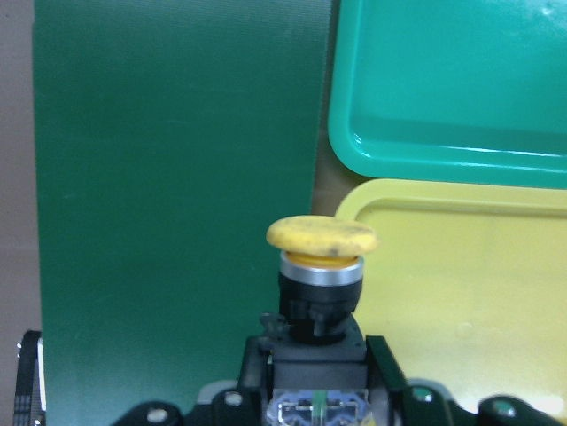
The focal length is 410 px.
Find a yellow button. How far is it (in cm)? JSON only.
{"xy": [322, 236], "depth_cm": 14.4}
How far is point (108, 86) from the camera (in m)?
0.209
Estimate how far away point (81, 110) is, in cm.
21.0
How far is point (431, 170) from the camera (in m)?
0.290
